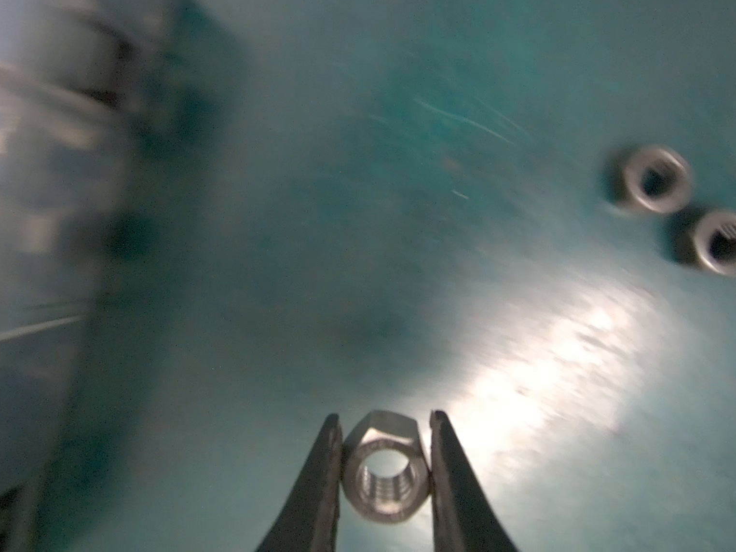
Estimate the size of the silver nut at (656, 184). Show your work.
True size ~ 2.4 cm
Edge pixels: (656, 146), (656, 212)
Size in pixels = 212 - 146 = 66 px
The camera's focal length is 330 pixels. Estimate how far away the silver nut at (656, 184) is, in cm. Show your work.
Depth = focal length * true size / size in pixels = 330 * 2.4 / 66 = 12.0 cm
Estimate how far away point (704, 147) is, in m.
0.122
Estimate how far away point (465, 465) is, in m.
0.066
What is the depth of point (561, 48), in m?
0.127
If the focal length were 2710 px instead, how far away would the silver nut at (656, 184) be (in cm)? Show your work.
Depth = focal length * true size / size in pixels = 2710 * 2.4 / 66 = 98.5 cm
